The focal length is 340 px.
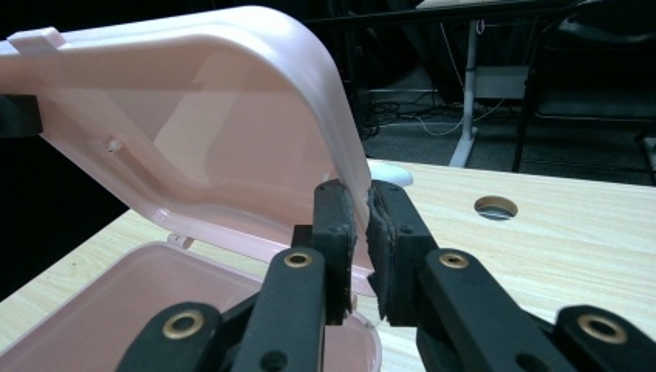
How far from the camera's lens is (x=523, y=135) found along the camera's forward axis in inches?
45.85

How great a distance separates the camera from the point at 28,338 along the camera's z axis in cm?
21.5

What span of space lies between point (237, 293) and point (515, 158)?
4.094 ft

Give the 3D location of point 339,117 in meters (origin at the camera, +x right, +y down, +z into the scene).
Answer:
(0.003, -0.019, 0.095)

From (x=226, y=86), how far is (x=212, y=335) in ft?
0.384

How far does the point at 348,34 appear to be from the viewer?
149.2 centimetres

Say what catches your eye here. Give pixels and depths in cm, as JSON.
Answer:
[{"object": "lid", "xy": [192, 99], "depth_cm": 16.7}]

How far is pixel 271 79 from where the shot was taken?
0.414ft

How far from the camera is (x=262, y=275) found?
39.0 centimetres

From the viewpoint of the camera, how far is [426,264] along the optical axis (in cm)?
6.7

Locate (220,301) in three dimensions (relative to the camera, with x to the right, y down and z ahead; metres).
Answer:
(-0.084, 0.091, 0.262)

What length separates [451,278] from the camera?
0.062 meters

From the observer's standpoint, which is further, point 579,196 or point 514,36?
point 514,36

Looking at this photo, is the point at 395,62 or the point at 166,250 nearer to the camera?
the point at 166,250

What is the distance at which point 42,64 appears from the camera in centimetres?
16.4

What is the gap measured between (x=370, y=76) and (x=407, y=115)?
37.3 cm

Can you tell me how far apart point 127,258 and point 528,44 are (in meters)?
1.984
